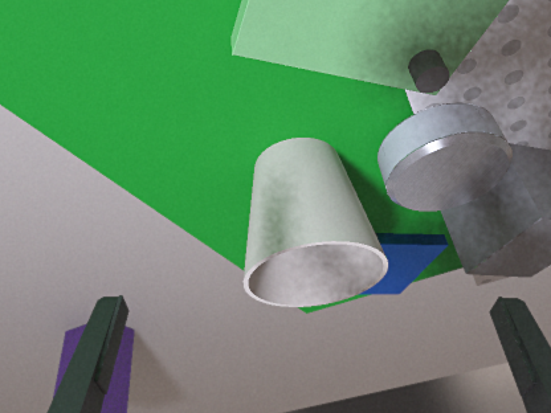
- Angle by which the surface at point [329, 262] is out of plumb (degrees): 9 deg
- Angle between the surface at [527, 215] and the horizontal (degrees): 90 deg
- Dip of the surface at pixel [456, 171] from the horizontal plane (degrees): 0 deg
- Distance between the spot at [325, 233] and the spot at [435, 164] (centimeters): 10 centimeters
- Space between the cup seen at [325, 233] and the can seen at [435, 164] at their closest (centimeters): 2 centimeters
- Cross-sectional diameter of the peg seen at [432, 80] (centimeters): 2 centimeters
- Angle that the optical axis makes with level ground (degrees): 34 deg
